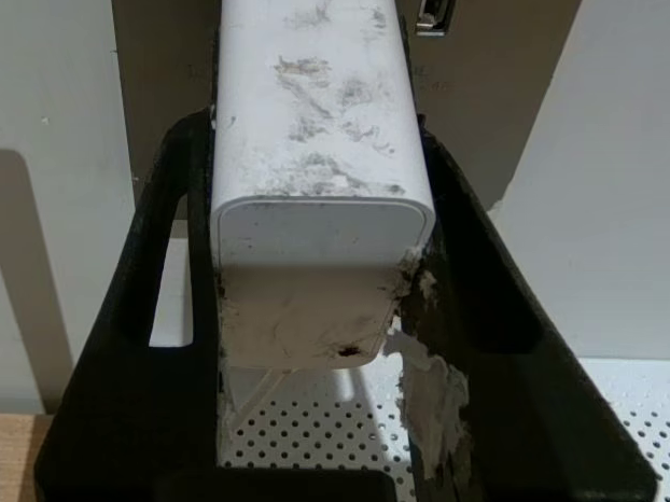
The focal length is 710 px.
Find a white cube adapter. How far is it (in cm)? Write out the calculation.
Position in the image: (322, 209)
Endpoints: (213, 168), (426, 173)
Apparent size = √((426 − 213)² + (173 − 168)²) = 213 px
True size ≈ 2.8 cm
Distance from the camera = focal length × true size ÷ apparent size = 710 × 2.8 ÷ 213 = 9.3 cm
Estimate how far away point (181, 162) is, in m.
0.112
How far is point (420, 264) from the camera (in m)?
0.098
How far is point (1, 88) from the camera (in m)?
0.155
